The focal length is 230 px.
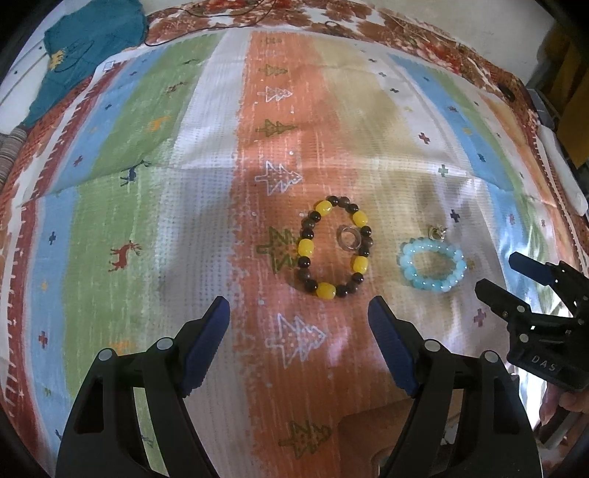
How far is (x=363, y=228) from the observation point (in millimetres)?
187

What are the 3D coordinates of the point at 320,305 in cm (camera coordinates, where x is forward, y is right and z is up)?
(16.1, 1.6, -4.6)

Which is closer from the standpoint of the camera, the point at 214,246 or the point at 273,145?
the point at 214,246

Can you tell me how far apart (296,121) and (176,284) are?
7.82 inches

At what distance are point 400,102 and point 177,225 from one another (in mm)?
336

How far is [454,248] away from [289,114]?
9.00 inches

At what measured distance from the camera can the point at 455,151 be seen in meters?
0.25

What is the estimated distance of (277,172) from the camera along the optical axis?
0.647 feet

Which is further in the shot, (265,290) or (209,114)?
(209,114)

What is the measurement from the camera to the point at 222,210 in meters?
0.18

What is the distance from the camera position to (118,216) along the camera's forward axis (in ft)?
0.52

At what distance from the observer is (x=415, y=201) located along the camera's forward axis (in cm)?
20.6

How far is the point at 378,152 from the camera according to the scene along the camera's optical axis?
21.8cm

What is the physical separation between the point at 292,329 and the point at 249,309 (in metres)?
0.03

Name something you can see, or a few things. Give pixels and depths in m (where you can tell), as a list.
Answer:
- striped cloth [206, 191]: 0.179 m
- teal garment [85, 55]

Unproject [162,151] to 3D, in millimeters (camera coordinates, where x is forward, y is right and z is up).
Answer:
(184, -136, 91)

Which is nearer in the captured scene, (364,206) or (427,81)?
(364,206)

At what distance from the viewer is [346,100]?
0.25m
